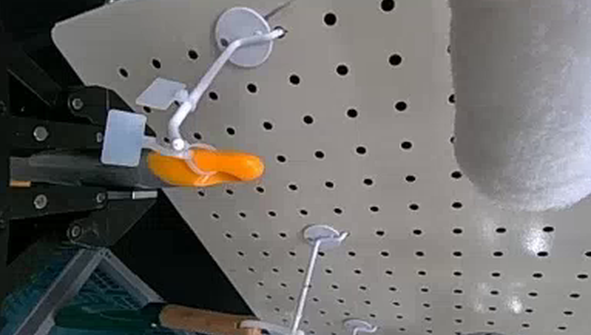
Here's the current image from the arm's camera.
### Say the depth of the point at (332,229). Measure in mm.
About 285 mm.

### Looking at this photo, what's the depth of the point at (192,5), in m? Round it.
About 0.18 m.

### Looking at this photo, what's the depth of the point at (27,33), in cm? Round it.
About 26 cm.

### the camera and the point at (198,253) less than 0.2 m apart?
No.

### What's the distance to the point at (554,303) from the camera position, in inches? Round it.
About 11 in.

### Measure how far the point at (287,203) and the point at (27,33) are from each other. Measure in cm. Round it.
About 25 cm.

